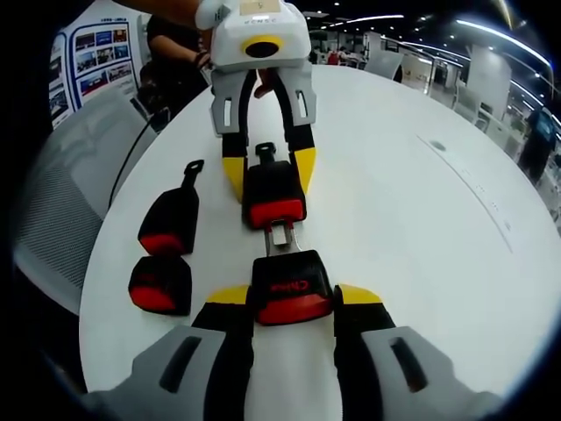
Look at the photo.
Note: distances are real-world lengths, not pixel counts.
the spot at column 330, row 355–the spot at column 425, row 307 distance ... 87 mm.
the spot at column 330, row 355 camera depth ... 91 mm.
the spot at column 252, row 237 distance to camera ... 161 mm.
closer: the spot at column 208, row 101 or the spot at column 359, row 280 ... The spot at column 359, row 280.
